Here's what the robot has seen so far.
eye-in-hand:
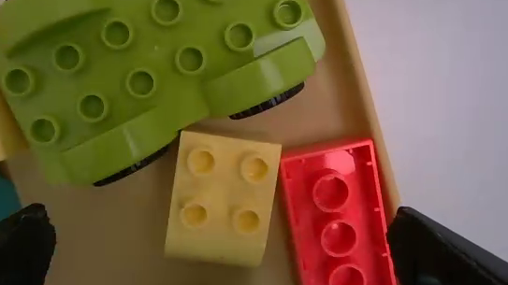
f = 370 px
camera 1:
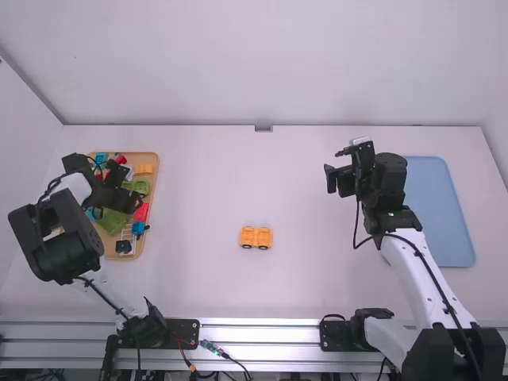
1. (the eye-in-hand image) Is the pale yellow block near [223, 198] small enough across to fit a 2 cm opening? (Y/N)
N.
